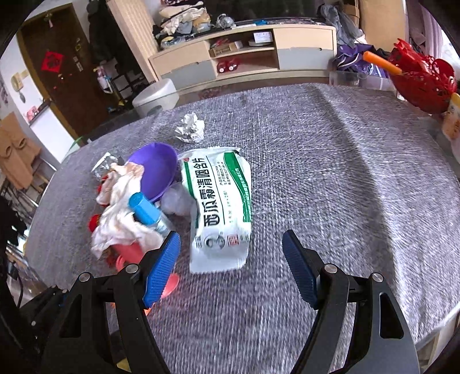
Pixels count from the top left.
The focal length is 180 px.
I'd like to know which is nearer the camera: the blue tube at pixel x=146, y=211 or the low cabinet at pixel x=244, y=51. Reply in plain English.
Comparing the blue tube at pixel x=146, y=211 with the low cabinet at pixel x=244, y=51, the nearer to the camera is the blue tube.
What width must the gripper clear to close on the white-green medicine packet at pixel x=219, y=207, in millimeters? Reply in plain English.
The width of the white-green medicine packet at pixel x=219, y=207 is 48 millimeters.
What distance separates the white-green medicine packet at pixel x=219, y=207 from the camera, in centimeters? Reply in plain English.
The white-green medicine packet at pixel x=219, y=207 appears at a camera distance of 13.1 centimeters.
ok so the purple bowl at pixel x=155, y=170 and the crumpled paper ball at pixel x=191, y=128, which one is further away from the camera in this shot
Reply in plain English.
Of the purple bowl at pixel x=155, y=170 and the crumpled paper ball at pixel x=191, y=128, the one sitting further away is the crumpled paper ball.
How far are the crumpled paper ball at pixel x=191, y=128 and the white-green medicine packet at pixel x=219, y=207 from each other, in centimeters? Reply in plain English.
The real-world distance between the crumpled paper ball at pixel x=191, y=128 and the white-green medicine packet at pixel x=219, y=207 is approximately 13.4 centimeters.
